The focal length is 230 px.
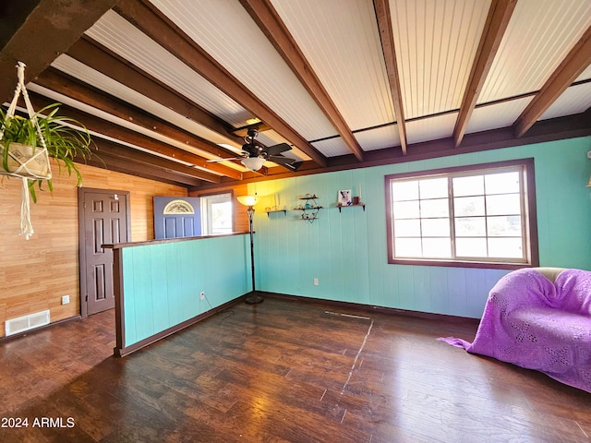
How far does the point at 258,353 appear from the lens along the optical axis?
249 centimetres

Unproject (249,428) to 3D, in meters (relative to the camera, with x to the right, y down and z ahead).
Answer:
(-0.31, 1.41, 1.57)

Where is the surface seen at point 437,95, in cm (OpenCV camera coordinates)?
(133, -118, 216)

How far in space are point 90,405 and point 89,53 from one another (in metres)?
2.60

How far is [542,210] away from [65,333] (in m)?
6.26

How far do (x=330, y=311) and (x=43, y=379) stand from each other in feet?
10.6

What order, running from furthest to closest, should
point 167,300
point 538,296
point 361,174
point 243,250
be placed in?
1. point 243,250
2. point 361,174
3. point 167,300
4. point 538,296

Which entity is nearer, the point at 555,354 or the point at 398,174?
the point at 555,354

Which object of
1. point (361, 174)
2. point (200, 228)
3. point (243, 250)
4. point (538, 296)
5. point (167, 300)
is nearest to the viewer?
point (538, 296)

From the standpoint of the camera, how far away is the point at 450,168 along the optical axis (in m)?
3.15

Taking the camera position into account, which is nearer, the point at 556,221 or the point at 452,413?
the point at 452,413

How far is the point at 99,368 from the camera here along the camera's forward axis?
2.28 meters

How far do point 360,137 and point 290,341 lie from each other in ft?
9.06

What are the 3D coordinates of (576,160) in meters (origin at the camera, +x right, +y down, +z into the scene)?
(3.20, -0.70, 2.62)

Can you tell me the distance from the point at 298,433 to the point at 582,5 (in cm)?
308

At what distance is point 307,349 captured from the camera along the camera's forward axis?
8.36 ft

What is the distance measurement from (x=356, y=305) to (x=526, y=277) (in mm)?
2070

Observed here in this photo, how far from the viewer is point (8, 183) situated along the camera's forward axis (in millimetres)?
3047

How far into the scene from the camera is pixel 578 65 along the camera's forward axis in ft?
5.27

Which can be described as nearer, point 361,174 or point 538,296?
point 538,296

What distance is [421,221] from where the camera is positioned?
3.40 metres

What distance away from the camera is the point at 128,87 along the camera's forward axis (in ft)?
5.93

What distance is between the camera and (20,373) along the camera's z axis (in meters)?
2.24
